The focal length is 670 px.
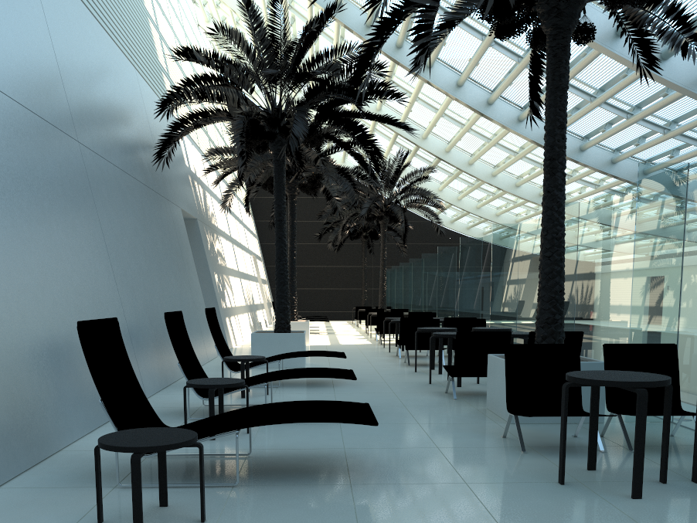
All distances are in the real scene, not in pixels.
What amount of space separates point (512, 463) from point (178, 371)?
681cm

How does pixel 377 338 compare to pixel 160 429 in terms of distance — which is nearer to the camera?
pixel 160 429

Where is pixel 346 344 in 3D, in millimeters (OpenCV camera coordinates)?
(-53, 2281, 18453)

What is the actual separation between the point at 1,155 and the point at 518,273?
903 centimetres

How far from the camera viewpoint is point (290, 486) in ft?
14.8

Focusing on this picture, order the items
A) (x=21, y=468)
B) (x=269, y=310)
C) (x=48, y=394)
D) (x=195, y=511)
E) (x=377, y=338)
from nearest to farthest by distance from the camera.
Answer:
(x=195, y=511) → (x=21, y=468) → (x=48, y=394) → (x=377, y=338) → (x=269, y=310)

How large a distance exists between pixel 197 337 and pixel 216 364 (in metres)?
0.64

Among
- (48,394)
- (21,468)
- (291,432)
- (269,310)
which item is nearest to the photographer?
(21,468)

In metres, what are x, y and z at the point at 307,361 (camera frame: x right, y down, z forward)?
(-0.83, 2.03, 13.57)

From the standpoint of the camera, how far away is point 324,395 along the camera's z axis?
29.0 ft

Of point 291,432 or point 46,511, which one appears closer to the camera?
point 46,511

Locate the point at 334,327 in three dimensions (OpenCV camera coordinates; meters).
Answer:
(-0.59, 2.86, 29.42)

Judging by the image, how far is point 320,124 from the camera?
1309 centimetres

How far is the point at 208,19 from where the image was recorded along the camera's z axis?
3126cm

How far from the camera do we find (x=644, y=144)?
57.7 ft

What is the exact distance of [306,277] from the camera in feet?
124

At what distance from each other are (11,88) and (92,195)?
6.26 ft

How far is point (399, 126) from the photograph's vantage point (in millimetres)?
13192

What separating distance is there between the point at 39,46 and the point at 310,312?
2989 centimetres

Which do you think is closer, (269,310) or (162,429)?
(162,429)

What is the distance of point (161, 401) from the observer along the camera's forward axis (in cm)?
835

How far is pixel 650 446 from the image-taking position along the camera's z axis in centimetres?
577

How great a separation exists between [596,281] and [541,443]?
12.5 ft
